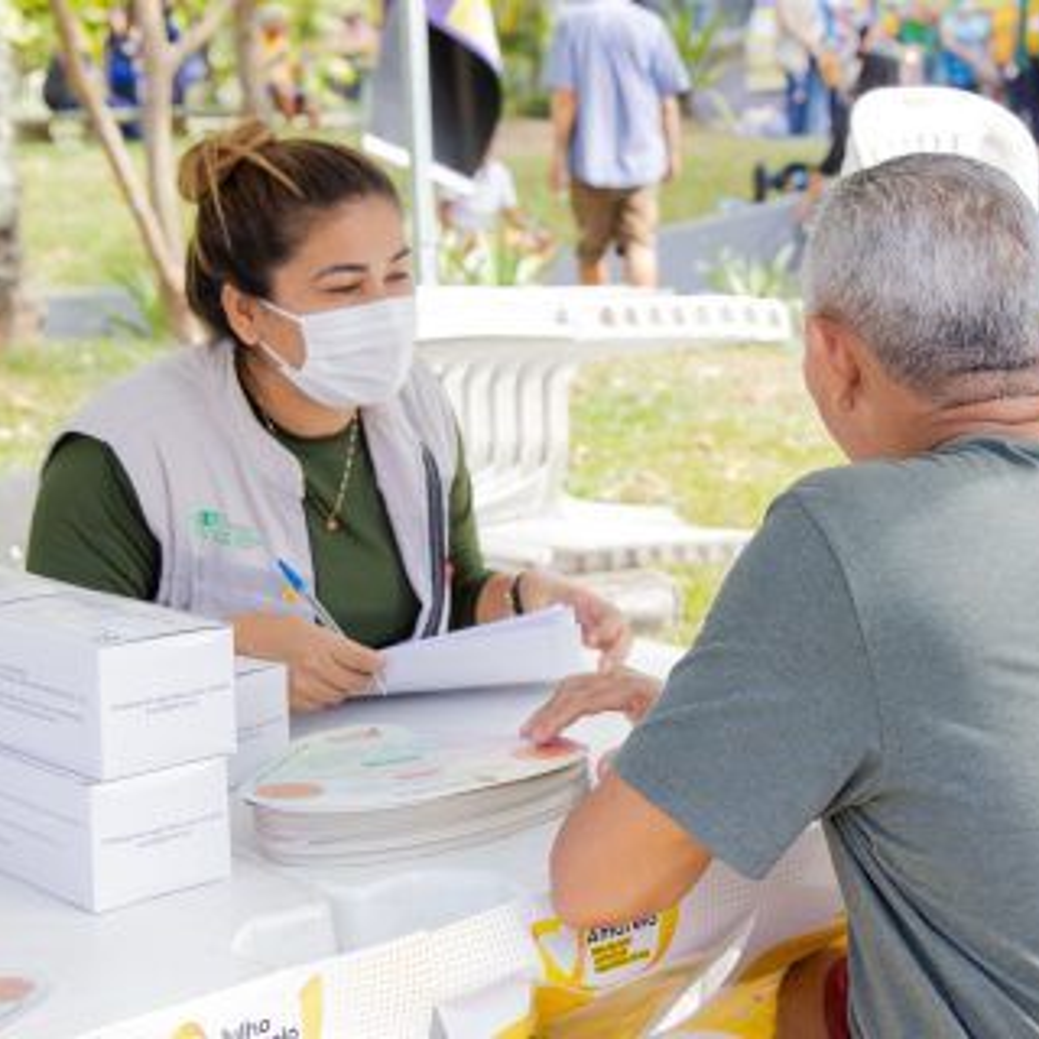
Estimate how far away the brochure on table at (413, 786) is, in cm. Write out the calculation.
Endpoints: (242, 792), (580, 792)
True size ≈ 26.3 cm
Size in the image = 580 - 242 = 338 px
Focal length ≈ 2210 px
Distance = focal length × true size / size in the image = 2210 × 26.3 / 338 = 172.0 cm
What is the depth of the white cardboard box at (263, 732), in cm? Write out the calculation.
Endpoints: (245, 658), (236, 791)
True size ≈ 11.3 cm
Size in the image = √((245 - 236)² + (791 - 658)²) = 133 px
Distance = focal length × true size / size in the image = 2210 × 11.3 / 133 = 187.8 cm
